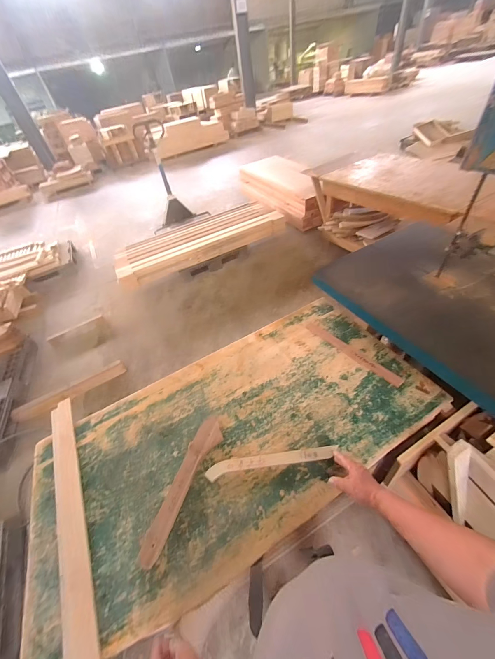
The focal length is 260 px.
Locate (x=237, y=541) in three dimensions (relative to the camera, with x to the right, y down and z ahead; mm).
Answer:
(-23, 515, 624)

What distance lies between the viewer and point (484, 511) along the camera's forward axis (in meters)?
0.661

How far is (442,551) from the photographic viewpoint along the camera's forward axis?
39.7 centimetres

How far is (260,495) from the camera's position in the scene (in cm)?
68.4

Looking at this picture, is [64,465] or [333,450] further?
[64,465]

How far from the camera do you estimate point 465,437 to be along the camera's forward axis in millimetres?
793

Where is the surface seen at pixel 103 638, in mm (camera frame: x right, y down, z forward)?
(-308, 659, 550)

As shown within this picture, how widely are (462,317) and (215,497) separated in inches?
39.68

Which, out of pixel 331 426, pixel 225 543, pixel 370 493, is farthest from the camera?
pixel 331 426

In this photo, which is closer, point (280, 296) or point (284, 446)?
point (284, 446)

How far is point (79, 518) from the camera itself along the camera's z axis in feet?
2.320

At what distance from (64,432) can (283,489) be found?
0.756 m

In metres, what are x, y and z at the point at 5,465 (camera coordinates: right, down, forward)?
(-1.570, 0.880, 1.672)

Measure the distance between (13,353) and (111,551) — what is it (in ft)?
7.383

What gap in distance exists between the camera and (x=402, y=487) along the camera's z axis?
2.848ft

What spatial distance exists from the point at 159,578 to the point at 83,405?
5.366ft

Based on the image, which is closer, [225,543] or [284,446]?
[225,543]

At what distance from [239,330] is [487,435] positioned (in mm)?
1785

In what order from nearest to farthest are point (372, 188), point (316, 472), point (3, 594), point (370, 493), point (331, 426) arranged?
point (370, 493), point (316, 472), point (331, 426), point (3, 594), point (372, 188)

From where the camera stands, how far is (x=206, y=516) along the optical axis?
26.49 inches

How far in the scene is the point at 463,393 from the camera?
74.0cm

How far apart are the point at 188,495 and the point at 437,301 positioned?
3.637 feet

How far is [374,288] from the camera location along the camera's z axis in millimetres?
973
